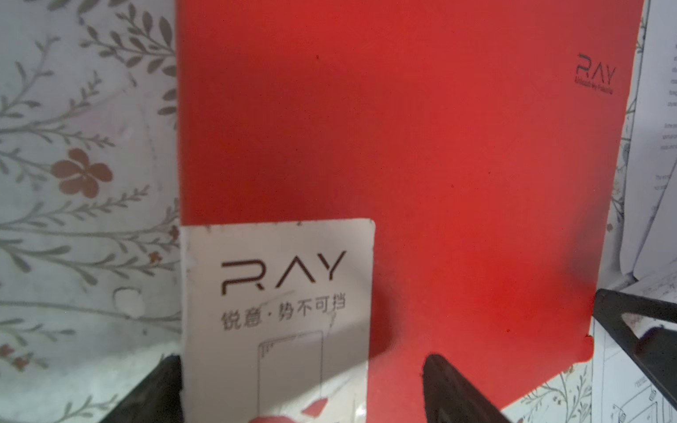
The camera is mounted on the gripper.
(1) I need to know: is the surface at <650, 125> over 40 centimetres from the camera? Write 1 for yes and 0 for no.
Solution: 0
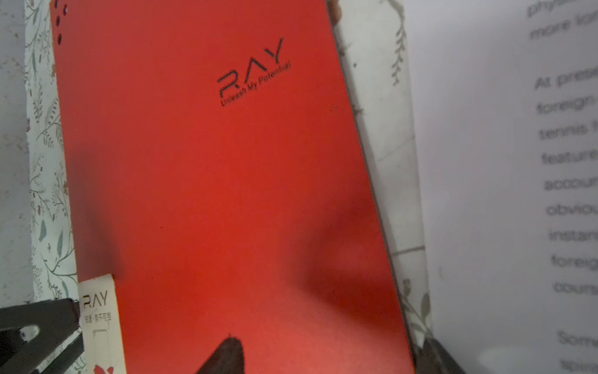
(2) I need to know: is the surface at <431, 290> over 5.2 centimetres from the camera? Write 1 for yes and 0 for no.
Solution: 1
